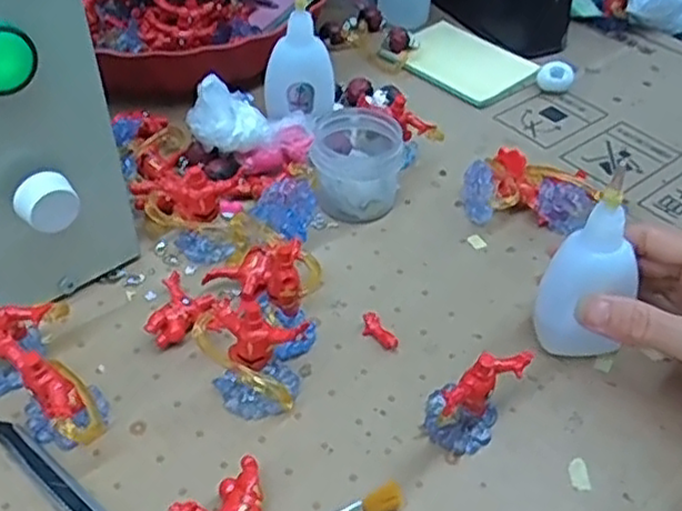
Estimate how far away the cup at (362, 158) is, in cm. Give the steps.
Edge pixels: (356, 107), (356, 223)
True size ≈ 6.9 cm
Size in the image = 223 − 107 = 116 px
Focal length ≈ 720 px
Distance = focal length × true size / size in the image = 720 × 6.9 / 116 = 42.8 cm
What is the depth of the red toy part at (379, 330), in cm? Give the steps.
Edge pixels: (363, 314), (393, 350)
True size ≈ 2.4 cm
Size in the image = √((393 − 363)² + (350 − 314)²) = 47 px
Distance = focal length × true size / size in the image = 720 × 2.4 / 47 = 36.8 cm
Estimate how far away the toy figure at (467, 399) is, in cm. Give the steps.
Edge pixels: (512, 355), (458, 456)
True size ≈ 4.9 cm
Size in the image = √((512 − 458)² + (456 − 355)²) = 115 px
Distance = focal length × true size / size in the image = 720 × 4.9 / 115 = 30.7 cm
